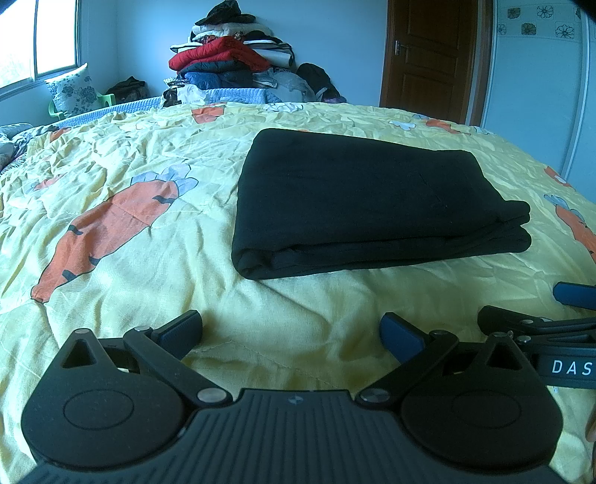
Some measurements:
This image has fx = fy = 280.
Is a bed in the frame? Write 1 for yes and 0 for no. 1
